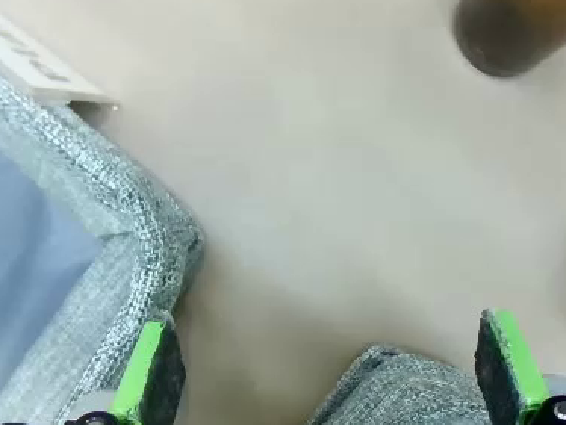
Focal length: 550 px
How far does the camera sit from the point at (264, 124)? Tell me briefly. About 0.260 metres from the camera.
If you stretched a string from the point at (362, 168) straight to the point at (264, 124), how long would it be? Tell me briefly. About 0.052 metres, straight-line.
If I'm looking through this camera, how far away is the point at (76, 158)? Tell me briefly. About 0.152 metres.
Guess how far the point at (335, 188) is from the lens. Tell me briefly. Maybe 0.260 metres.
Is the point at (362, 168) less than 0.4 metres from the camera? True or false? True.
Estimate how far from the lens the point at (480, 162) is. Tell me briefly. Depth: 0.267 metres.
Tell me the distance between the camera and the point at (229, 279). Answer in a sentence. It's roughly 0.252 metres from the lens.
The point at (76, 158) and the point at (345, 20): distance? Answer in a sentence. It comes to 0.170 metres.
